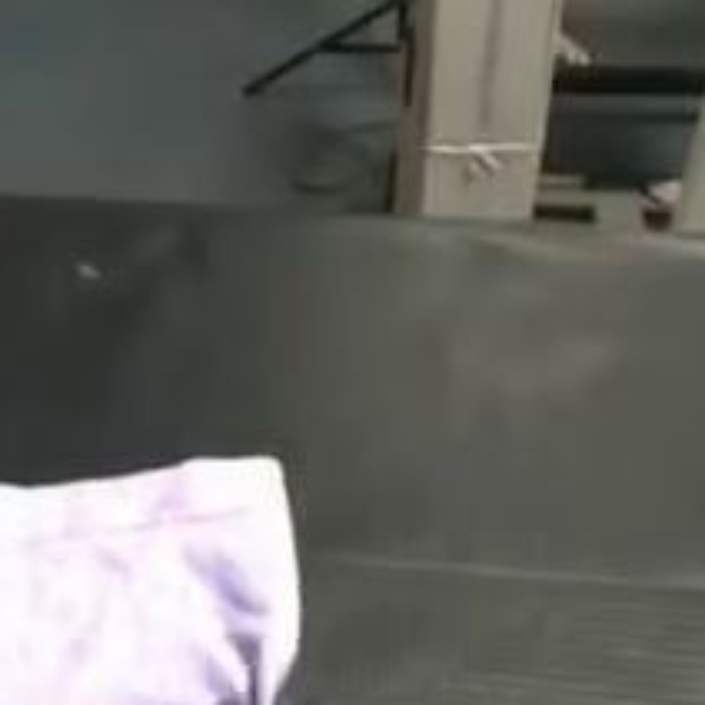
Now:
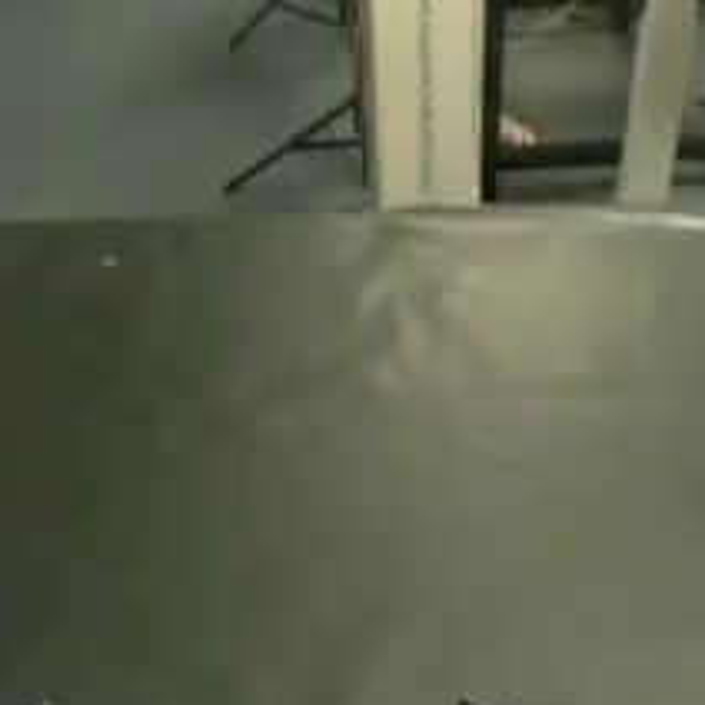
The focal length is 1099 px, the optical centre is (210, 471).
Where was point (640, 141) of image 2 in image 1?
out of view
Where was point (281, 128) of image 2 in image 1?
[311, 25]
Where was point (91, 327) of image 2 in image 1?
[54, 387]
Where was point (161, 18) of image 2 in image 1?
out of view
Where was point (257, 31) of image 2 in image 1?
out of view
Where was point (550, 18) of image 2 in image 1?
out of view
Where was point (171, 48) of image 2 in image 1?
out of view
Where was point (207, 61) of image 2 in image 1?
out of view
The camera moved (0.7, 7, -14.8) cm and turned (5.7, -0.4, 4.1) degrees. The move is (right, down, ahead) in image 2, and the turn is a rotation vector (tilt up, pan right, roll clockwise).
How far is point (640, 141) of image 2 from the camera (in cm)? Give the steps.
In image 1: out of view, so can't triangulate
Depth ≈ 135.6 cm
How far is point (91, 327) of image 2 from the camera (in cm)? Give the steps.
In image 1: (54, 387)
Lens distortion: small
Corrected for the turn = (54, 387) rotated by (-5.7, 0.4, -4.1) degrees = (60, 507)
Disparity in y = 507 − 327 = 180 px
Pixels from centre = 507 − 471 = 36 px
Depth = (focal length × move down − pixels from centre × move ahead) / disparity = (1099 × 7 − 36 × (-14.8)) / 180 = (7693 − (-532.8)) / 180 = 8225.8 / 180 = 45.7 cm
